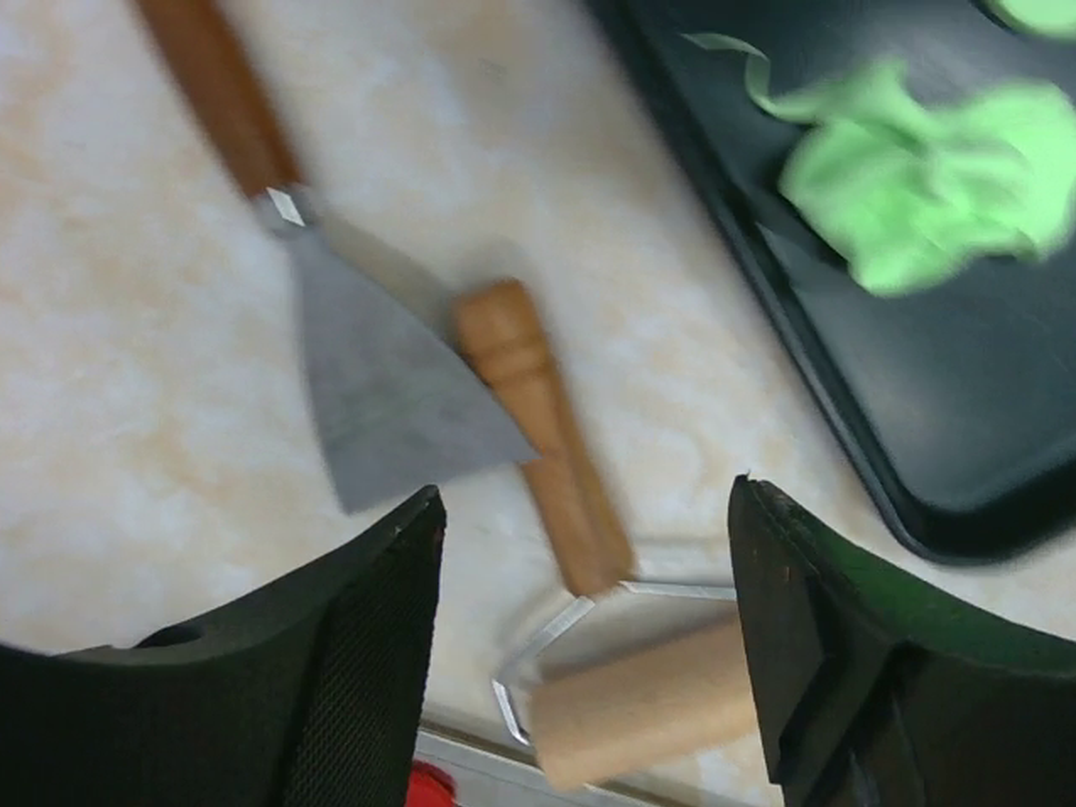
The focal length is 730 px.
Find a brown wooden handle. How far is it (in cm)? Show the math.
Location: (499, 324)
Edge pixels: (483, 291), (603, 591)
Apparent span = √((603 - 483)² + (591 - 291)²) = 323 px
Real span ≈ 11.2 cm
Depth = focal length × real span / apparent span = 730 × 11.2 / 323 = 25.3 cm
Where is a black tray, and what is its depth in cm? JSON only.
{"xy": [1021, 389], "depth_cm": 26.5}
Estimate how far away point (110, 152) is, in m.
0.249
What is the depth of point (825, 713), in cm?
9.0
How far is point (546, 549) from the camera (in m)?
0.285
